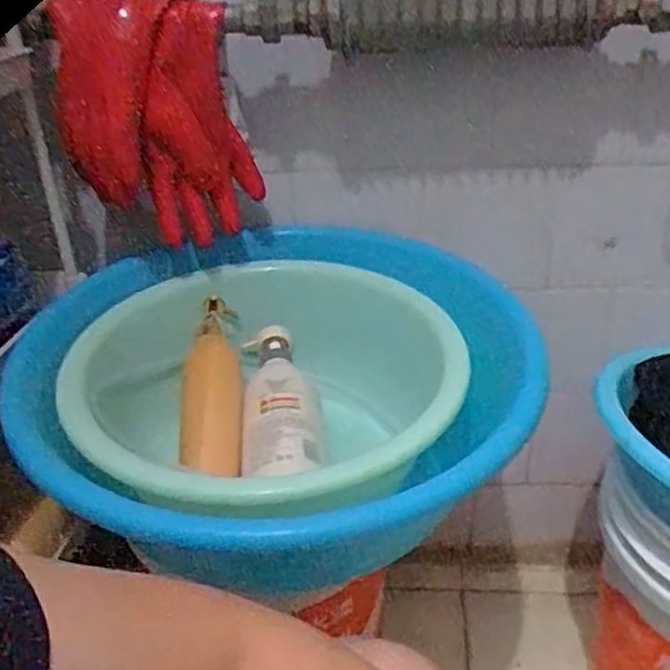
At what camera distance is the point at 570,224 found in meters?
0.825

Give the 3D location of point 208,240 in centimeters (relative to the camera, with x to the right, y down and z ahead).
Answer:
(-14.8, -11.1, 83.5)

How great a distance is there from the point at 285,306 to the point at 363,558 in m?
0.330

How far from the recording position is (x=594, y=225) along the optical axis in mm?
818

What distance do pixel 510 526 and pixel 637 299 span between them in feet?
1.229

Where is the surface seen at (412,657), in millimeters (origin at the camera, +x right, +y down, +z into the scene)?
(51, 214, 474)

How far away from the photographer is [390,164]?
0.808 meters

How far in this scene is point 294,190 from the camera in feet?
2.753

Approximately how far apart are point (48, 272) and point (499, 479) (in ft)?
2.141

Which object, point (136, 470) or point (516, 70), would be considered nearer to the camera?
point (136, 470)

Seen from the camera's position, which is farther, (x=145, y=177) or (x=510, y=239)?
(x=510, y=239)

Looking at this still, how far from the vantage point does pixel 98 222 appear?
824mm

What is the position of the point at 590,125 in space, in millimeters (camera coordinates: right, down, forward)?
(274, -225, 762)

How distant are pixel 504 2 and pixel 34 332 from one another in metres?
0.553

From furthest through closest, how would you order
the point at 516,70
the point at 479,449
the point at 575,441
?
the point at 575,441 → the point at 516,70 → the point at 479,449

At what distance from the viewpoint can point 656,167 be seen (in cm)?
77.4

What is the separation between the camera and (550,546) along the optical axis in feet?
3.323

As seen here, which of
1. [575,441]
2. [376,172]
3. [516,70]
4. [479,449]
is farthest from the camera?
[575,441]

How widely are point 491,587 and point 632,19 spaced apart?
30.26 inches

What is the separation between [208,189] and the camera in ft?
2.527

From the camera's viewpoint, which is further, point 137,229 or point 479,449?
point 137,229

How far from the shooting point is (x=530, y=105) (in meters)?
0.749

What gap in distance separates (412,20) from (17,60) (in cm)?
37.1
